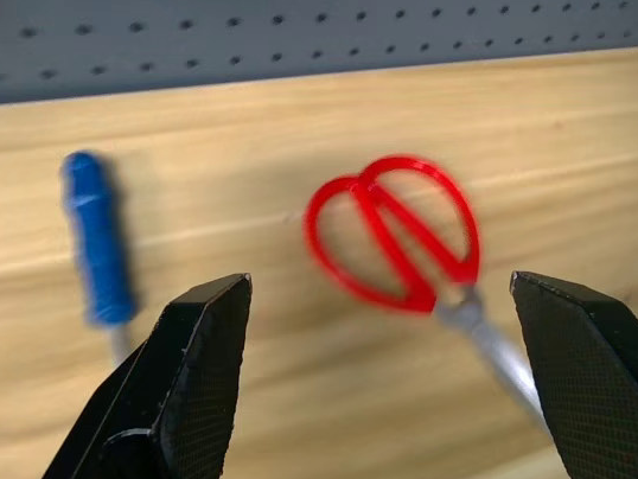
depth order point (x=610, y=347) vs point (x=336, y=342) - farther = Point (x=336, y=342).
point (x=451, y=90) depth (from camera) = 29 cm.
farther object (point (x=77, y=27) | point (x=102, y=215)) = Point (x=77, y=27).
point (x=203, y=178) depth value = 24 cm.
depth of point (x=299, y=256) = 22 cm.
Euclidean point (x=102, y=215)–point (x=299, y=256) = 9 cm.
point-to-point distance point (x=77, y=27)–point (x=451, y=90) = 22 cm.
